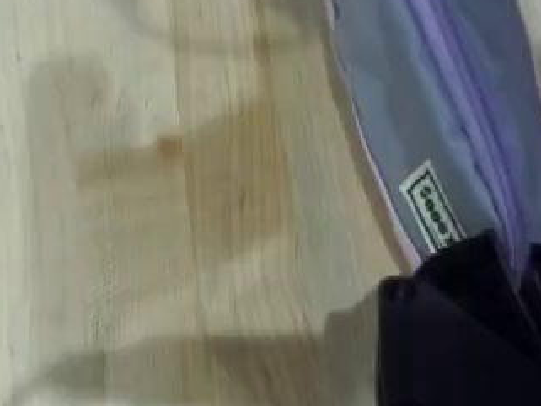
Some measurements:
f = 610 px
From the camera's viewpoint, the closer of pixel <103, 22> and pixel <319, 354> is pixel <319, 354>.
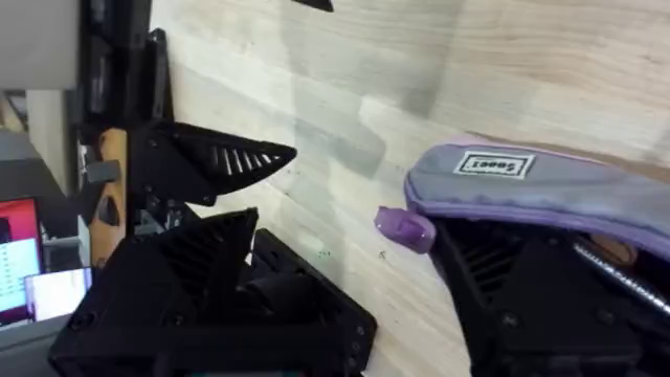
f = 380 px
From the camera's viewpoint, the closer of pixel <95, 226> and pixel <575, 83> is pixel <575, 83>.
